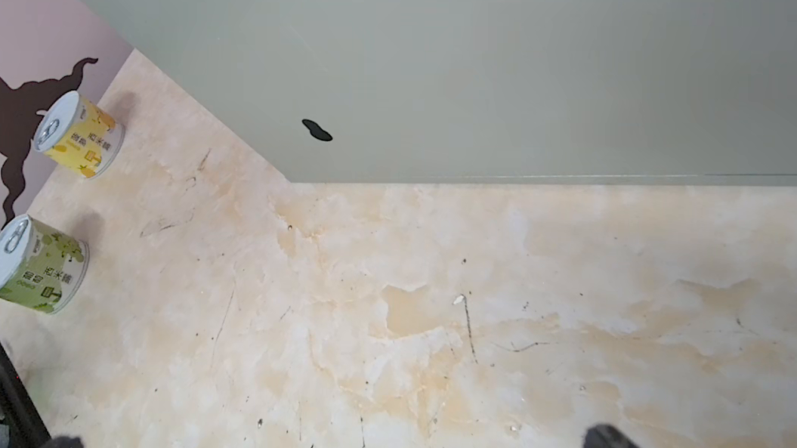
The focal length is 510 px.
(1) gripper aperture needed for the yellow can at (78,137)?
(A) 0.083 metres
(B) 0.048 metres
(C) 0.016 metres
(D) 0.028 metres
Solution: A
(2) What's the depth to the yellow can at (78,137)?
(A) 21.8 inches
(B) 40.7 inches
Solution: A
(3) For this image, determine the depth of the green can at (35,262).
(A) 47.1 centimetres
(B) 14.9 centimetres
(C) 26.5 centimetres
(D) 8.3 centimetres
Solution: A
